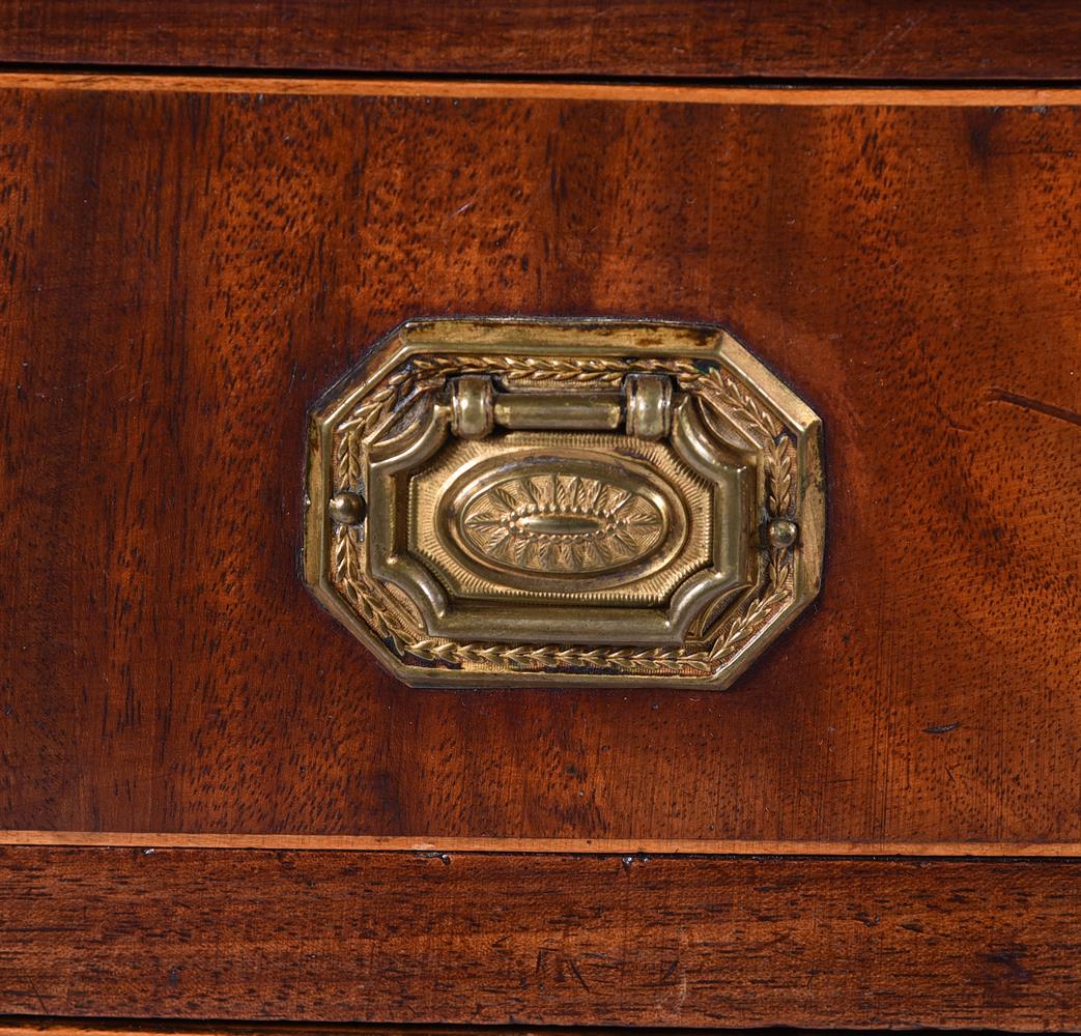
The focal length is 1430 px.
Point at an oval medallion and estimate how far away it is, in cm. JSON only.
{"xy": [563, 518], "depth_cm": 20.8}
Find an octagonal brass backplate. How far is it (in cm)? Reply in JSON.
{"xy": [563, 505], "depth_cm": 20.8}
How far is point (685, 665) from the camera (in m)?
0.21
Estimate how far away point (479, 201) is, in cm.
20.9
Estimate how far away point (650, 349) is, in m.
0.21
